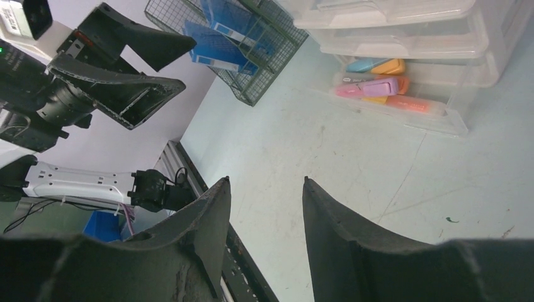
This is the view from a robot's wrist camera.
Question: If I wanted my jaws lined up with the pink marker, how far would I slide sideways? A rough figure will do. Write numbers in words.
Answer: Right: fifteen centimetres.

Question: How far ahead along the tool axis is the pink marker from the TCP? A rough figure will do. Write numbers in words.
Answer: Twenty-one centimetres.

